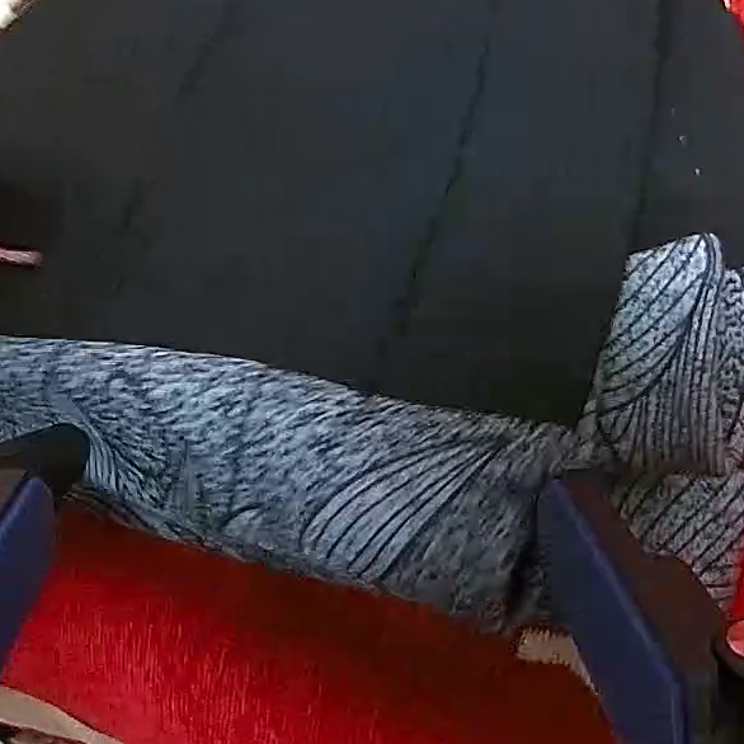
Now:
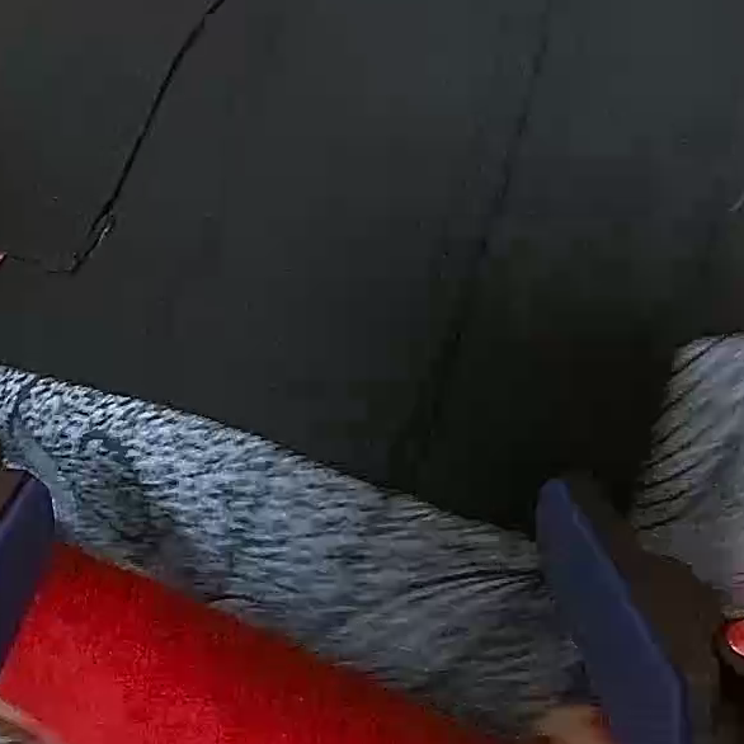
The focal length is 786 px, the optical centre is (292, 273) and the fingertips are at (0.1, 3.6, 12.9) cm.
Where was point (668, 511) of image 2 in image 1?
[626, 394]
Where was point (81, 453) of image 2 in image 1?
[106, 396]
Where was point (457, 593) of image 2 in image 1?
[419, 466]
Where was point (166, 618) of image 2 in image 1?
[192, 584]
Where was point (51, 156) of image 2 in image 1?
[72, 170]
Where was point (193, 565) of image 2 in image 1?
[205, 484]
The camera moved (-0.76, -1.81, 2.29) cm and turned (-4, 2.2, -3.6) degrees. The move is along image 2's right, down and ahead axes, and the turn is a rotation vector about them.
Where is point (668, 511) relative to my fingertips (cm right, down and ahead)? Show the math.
In image 1: (626, 394)
Lens distortion: too large to triangulate
Depth: about 11.4 cm
Right of the camera: about 6.2 cm
Down from the camera: about 3.9 cm
Offset = (right, down, depth) - fingertips = (6.2, 3.9, 11.4) - (0.1, 3.6, 12.9) = (6.1, 0.3, -1.5) cm
Would closing now pinch that exact spot? no
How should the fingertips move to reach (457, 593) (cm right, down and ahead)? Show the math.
In image 1: (419, 466)
Lens distortion: too large to triangulate
Depth: about 12.2 cm
Right of the camera: about 2.8 cm
Down from the camera: about 5.4 cm
Offset = (right, down, depth) - fingertips = (2.8, 5.4, 12.2) - (0.1, 3.6, 12.9) = (2.7, 1.8, -0.7) cm
Would closing now pinch that exact spot? maybe
